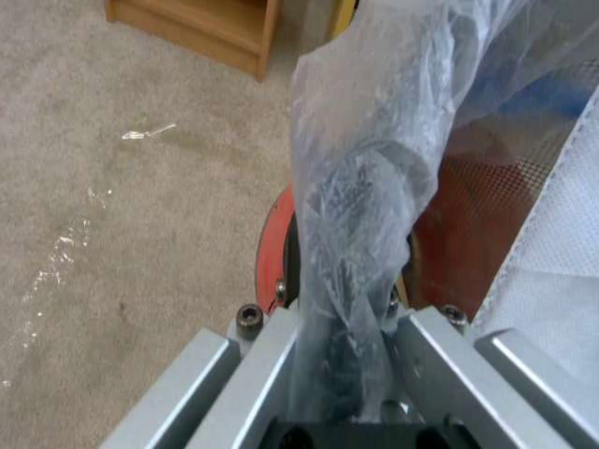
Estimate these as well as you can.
Taking the surface at (116,188) as the reference, the surface at (136,93) is farther away by 11.3 centimeters.
From the lens, the surface at (246,223) is about 58.5 centimeters away.
The distance of the surface at (116,188) from the surface at (193,298) is about 21.2 centimeters.
The distance between the lens and the surface at (193,298) is 49.7 centimeters.
Taking depth into account, the surface at (302,378) and the surface at (552,237) are 11.1 centimeters apart.
The real-world distance between the surface at (136,93) and the surface at (116,186) is approximately 19.8 centimeters.
The distance between the lens and the surface at (552,237) is 12.1 centimeters.
